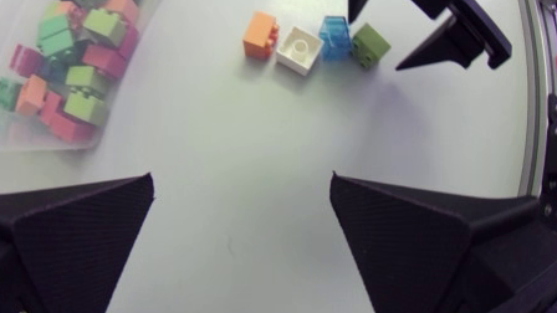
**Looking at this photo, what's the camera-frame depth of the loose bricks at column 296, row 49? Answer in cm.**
23.6 cm

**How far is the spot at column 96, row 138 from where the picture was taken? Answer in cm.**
22.6 cm

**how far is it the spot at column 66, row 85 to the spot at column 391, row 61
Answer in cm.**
28.6 cm

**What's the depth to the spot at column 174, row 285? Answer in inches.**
9.2 in

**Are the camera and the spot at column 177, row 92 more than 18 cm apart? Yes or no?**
yes

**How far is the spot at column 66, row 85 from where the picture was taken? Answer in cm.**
15.5 cm

